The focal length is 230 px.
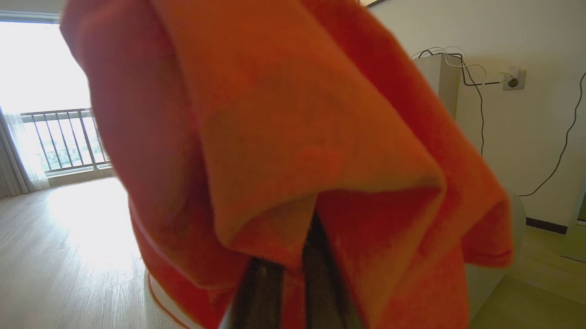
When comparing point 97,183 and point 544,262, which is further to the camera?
point 97,183

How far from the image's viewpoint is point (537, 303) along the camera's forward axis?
0.699 metres

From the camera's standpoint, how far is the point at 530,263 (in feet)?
2.871

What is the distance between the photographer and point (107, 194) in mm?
2247

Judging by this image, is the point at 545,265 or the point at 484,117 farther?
the point at 484,117

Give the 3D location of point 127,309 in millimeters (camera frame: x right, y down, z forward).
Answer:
(-601, 530, 808)

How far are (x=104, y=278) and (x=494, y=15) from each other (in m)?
2.185

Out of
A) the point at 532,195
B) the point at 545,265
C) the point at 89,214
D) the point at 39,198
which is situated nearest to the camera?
the point at 545,265

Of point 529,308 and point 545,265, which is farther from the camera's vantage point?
point 545,265

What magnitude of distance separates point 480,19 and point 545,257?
1129 millimetres

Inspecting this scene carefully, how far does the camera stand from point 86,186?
266.5 centimetres

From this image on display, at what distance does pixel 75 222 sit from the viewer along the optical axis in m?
1.612

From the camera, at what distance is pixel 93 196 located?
2228 mm

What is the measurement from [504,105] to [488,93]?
0.095 metres

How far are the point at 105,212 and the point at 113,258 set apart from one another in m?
0.857

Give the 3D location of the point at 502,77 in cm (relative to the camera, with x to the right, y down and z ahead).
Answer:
(100.5, -41.7, 105.4)

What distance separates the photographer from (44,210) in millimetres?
1901

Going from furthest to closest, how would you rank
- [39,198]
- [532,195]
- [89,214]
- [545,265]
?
[39,198], [89,214], [532,195], [545,265]

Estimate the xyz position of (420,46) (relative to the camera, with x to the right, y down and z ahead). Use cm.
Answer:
(76.5, -71.2, 134.6)

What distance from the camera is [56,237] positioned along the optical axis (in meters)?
1.398

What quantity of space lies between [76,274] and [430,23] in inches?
88.70

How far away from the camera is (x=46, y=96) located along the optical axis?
2.659 m

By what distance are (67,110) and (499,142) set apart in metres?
4.296
